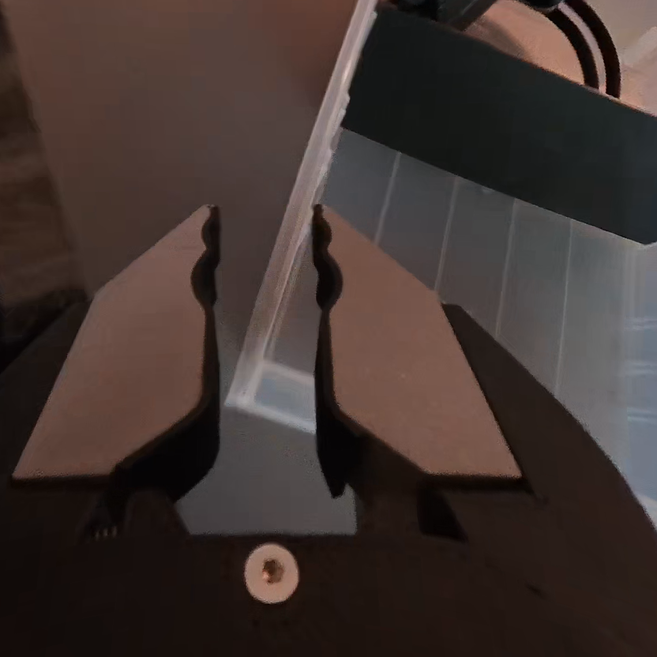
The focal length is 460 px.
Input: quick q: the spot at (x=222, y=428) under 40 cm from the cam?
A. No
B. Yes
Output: B
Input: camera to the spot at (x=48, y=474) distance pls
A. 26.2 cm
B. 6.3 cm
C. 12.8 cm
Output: B
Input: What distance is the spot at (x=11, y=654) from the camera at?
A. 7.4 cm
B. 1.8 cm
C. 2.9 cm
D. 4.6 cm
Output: D
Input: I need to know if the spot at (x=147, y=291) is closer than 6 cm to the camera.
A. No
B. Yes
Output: A
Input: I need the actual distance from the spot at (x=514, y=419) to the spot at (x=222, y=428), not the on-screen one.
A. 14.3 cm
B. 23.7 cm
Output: A
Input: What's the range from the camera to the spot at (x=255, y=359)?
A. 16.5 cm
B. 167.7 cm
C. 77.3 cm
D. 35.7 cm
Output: A
